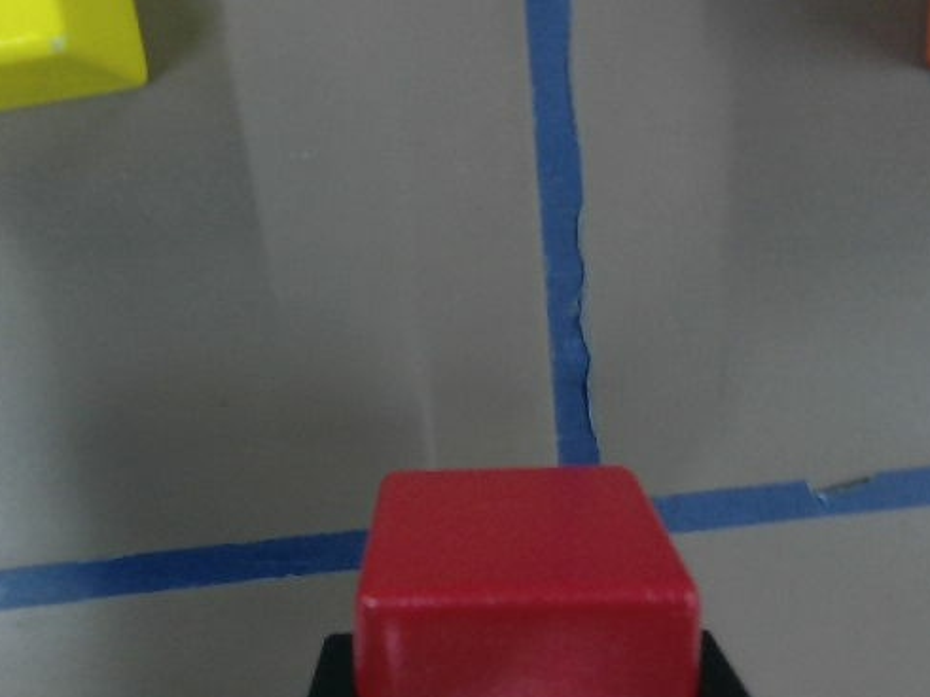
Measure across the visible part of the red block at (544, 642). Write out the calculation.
Physical size ≈ 5.1 cm
Edges: (357, 642), (697, 642)
Size in pixels = 697 - 357 = 340 px
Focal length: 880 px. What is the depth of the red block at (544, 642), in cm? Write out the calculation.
Distance = focal length × physical size / size in pixels = 880 × 5.1 / 340 = 13.2 cm
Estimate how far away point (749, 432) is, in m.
0.21
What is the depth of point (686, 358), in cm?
20.4
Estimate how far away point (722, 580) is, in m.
0.21
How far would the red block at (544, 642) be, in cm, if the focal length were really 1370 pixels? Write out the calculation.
Distance = focal length × physical size / size in pixels = 1370 × 5.1 / 340 = 20.5 cm
